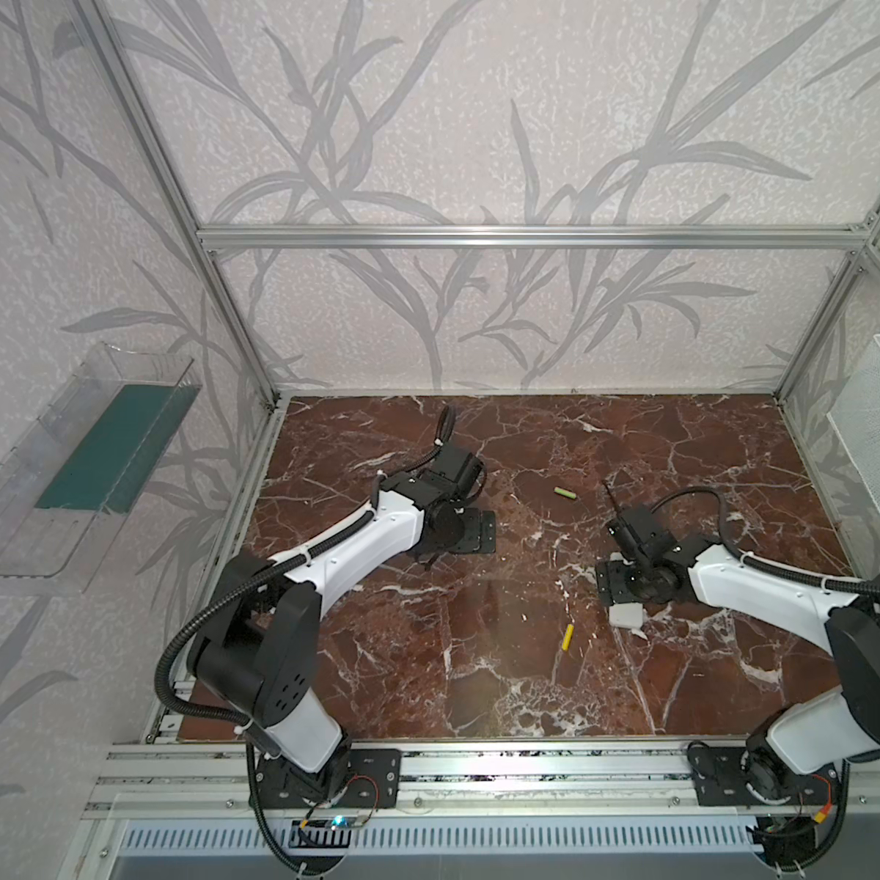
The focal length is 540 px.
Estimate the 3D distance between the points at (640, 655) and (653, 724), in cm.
10.2
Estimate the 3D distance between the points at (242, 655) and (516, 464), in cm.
71.5
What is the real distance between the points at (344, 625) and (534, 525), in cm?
37.9
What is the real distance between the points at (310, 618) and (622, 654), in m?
0.586
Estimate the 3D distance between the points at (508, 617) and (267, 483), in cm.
56.3
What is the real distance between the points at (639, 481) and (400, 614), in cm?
53.1
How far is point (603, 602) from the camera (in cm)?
84.1
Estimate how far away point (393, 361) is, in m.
1.229
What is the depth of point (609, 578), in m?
0.830
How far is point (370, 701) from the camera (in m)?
0.827
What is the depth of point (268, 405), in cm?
127.5
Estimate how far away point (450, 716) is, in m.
0.815
